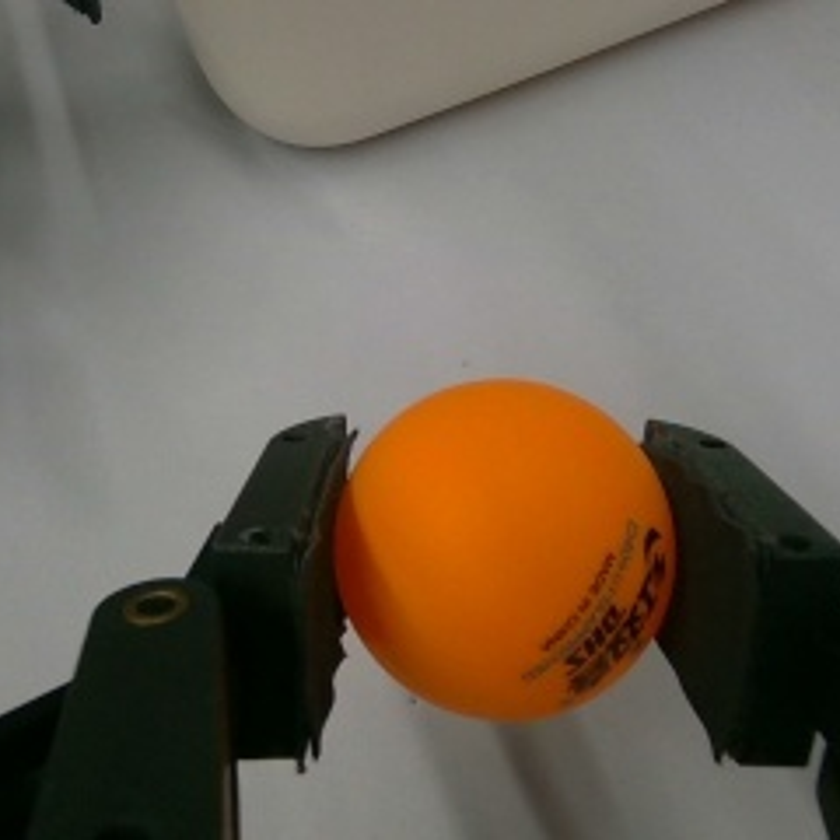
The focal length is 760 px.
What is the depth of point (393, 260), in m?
0.187
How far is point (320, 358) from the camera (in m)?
0.176
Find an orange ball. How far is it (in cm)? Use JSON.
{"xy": [505, 558], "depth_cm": 6.3}
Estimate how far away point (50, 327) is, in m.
0.189
